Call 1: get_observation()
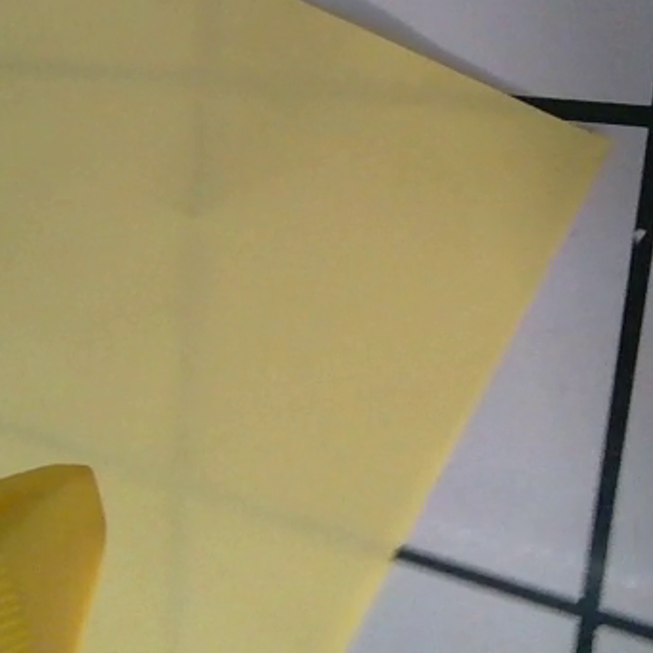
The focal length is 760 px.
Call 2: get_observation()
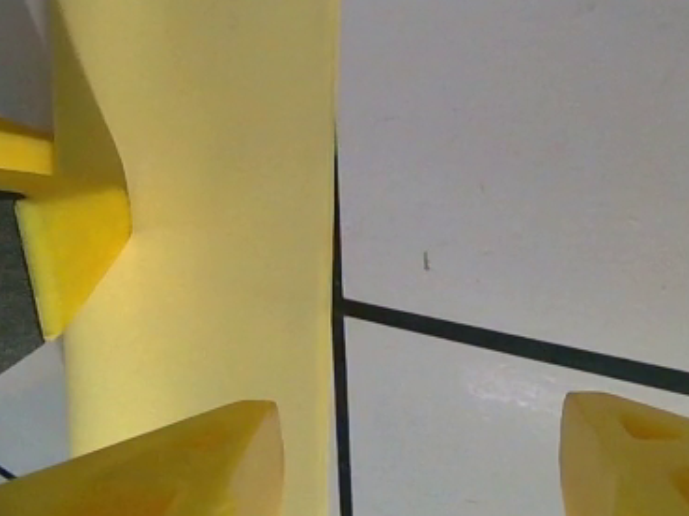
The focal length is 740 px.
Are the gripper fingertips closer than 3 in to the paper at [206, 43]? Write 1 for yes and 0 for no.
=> 0
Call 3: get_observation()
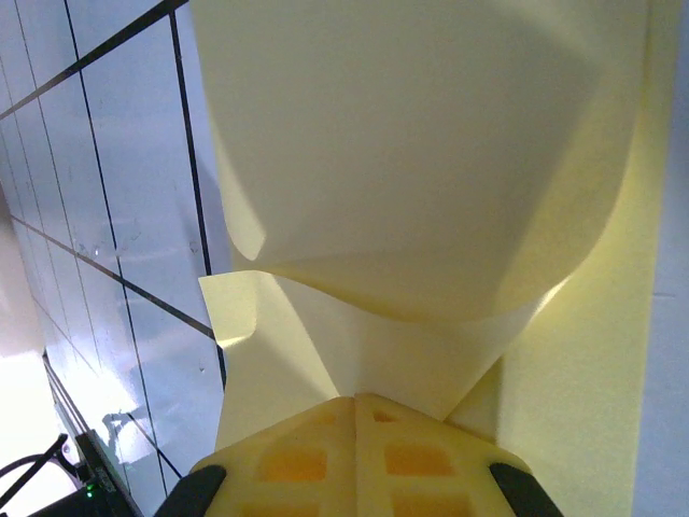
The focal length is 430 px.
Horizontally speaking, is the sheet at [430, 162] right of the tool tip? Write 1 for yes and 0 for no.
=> 1
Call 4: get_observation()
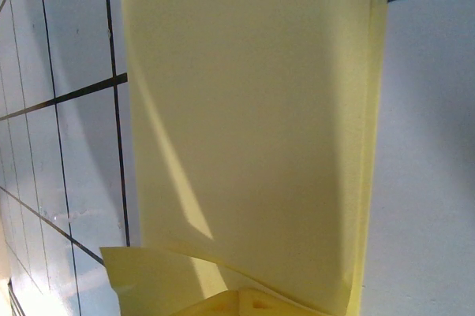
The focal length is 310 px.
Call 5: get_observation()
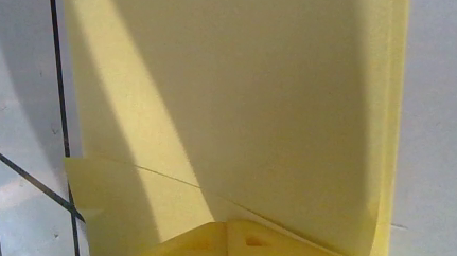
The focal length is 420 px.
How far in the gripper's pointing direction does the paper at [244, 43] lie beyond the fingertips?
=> 0.4 in
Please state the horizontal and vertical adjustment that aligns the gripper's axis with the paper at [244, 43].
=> 0.1 in right / 1.7 in up
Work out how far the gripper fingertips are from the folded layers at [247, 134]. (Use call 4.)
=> 2.0 in
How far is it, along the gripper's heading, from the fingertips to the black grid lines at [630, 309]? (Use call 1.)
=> 2.1 in
